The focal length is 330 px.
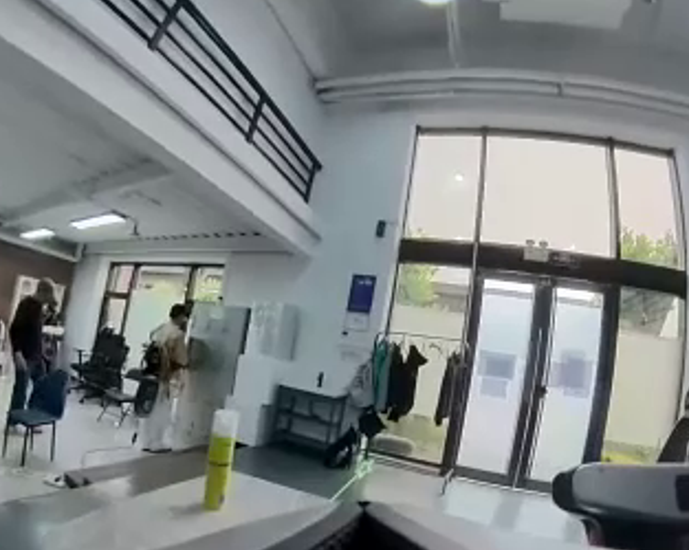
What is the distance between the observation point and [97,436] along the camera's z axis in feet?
9.93

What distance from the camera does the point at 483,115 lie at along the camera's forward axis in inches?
156.95

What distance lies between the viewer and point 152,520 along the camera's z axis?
520 mm

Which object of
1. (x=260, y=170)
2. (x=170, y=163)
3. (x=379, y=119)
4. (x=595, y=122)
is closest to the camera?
(x=170, y=163)

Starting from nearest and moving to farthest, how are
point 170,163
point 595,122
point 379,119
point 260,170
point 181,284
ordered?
1. point 170,163
2. point 260,170
3. point 595,122
4. point 379,119
5. point 181,284

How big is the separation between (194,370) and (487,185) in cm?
424.8

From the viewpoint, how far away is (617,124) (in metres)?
3.31

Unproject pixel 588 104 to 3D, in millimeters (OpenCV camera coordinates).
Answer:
(3009, -2285, 3519)

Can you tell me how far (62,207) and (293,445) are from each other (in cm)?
404.6

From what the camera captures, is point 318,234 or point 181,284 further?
point 181,284

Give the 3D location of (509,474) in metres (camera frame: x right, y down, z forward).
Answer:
(1.788, 2.080, 2.899)

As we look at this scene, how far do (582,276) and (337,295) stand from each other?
2806 mm

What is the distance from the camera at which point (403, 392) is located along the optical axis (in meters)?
3.16

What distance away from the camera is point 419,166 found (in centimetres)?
434.7

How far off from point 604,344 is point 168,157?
14.448ft

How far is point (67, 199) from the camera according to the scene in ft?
11.02

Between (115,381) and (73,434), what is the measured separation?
5.328ft

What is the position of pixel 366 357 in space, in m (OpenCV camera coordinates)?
(0.240, 0.898, 3.536)

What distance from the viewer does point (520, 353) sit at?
10.741 feet

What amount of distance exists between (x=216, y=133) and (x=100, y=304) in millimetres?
4501

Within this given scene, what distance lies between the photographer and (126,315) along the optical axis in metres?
5.30

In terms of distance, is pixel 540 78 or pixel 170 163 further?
pixel 540 78

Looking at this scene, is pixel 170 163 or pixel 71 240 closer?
pixel 170 163
